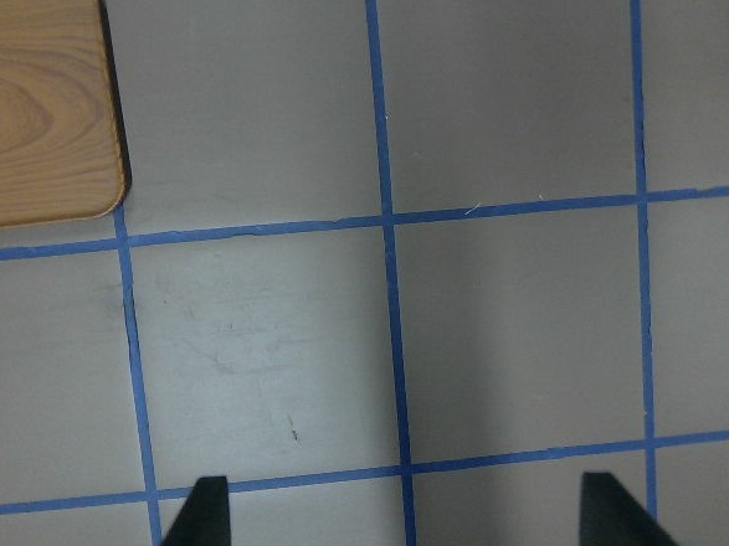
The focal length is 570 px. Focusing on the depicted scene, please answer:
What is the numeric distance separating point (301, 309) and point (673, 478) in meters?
0.40

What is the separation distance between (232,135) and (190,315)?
0.17 m

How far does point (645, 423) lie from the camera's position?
56.1 centimetres

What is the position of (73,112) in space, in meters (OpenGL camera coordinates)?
(-0.256, 0.141, -0.503)

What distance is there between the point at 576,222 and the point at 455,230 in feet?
0.38

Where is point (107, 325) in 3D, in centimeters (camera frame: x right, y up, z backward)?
(-23.5, -4.8, -52.1)

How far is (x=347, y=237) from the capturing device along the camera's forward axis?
0.53m

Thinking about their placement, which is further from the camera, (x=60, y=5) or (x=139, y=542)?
(x=139, y=542)

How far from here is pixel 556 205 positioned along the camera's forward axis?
0.54m

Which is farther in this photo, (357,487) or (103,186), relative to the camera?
(357,487)

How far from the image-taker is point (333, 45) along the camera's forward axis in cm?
51.5

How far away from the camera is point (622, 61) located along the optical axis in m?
0.53

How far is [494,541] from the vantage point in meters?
0.56

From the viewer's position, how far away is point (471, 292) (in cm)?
54.0

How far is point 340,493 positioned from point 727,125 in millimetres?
504

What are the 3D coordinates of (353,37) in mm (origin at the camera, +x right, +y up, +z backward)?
(-10, 211, -516)

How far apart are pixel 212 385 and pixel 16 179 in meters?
0.25

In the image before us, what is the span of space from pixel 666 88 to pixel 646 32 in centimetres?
5.4

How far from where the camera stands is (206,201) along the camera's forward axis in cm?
51.8

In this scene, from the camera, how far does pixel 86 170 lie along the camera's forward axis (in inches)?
19.91

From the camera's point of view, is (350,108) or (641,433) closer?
(350,108)
